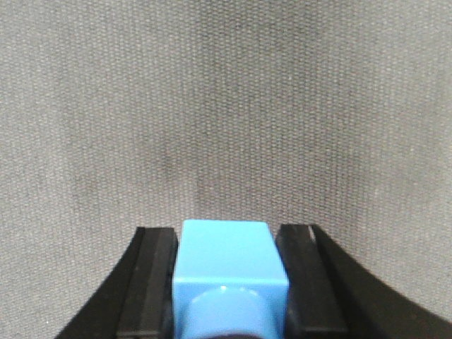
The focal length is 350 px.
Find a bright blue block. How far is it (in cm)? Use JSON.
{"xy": [231, 282], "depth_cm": 8.2}
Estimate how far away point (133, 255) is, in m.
0.09
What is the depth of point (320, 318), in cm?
7.3
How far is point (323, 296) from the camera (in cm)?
8.0
